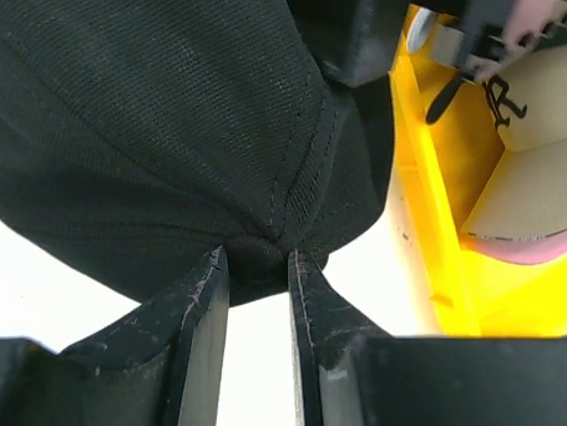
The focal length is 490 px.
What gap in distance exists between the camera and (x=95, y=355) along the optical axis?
7.0 centimetres

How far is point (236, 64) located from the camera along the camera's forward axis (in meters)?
0.135

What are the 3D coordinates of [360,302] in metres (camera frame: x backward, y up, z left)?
(-0.431, -0.078, -0.068)

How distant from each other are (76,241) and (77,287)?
21.7cm

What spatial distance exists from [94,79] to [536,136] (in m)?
0.325

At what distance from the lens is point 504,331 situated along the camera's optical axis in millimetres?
440

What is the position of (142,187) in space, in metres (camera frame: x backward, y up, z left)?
(-0.141, 0.007, 0.041)

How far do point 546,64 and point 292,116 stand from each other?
26.3 centimetres

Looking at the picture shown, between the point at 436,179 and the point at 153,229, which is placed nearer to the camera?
the point at 153,229

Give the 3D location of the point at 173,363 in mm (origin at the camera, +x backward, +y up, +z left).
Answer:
(-79, -24, 18)

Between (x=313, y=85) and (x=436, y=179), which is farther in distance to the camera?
(x=436, y=179)

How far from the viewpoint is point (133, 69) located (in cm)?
12.9

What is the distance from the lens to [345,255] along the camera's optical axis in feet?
1.387

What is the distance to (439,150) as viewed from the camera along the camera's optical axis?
42.1 centimetres

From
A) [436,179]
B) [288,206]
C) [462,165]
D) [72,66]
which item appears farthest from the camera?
[462,165]

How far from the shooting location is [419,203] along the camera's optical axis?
40.0cm

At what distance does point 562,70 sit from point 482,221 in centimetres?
11.9

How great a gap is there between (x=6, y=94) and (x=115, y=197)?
4.0 centimetres

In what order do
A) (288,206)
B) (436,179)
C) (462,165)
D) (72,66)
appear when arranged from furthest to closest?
(462,165) > (436,179) > (288,206) > (72,66)

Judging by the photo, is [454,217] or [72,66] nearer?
[72,66]

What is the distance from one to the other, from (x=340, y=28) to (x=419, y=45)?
9.10 inches

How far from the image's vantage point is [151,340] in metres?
0.079

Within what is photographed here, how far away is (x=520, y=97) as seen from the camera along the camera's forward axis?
0.351 metres
